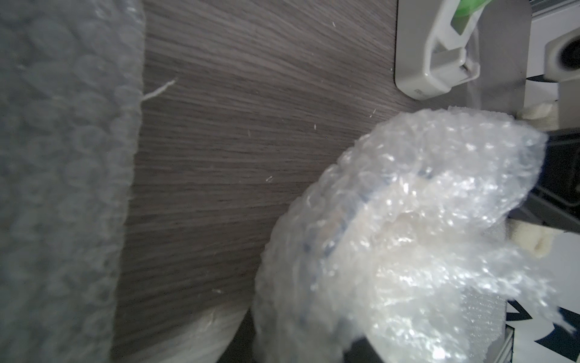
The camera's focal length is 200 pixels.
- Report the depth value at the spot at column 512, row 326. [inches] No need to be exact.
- 21 in
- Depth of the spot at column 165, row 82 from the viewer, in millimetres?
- 78 mm
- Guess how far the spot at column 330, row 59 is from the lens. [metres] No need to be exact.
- 0.12 m
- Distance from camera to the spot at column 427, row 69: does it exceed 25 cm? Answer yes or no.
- no
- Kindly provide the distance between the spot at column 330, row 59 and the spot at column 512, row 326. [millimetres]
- 801 mm
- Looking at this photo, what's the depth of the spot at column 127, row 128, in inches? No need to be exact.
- 3 in
